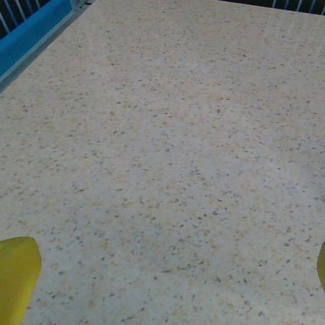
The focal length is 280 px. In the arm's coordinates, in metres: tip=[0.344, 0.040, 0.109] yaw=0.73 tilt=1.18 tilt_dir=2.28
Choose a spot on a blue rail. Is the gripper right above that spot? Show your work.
Blue rail: at (0, 56)
Where the gripper would land: (170, 314)
Error right in the image ≈ -0.232 m
Error up in the image ≈ 0.295 m
Image right, in the arm's axes = (cos(yaw), sin(yaw)) = (cos(0.73), sin(0.73)) = (0.745, 0.667)
Image up, in the arm's axes = (-sin(yaw), cos(yaw)) = (-0.667, 0.745)
Move = error right × image right + error up × image up = -0.232 × (0.745, 0.667) + 0.295 × (-0.667, 0.745) = (-0.370, 0.065) m
Goal = tip + move = (0.344, 0.040) + (-0.370, 0.065) = (-0.026, 0.105) m
Distance to move = √((-0.370)² + 0.065²) = 0.376 m
Lined up (within 0.02 m)? 0.376 ≥ 0.02, so no
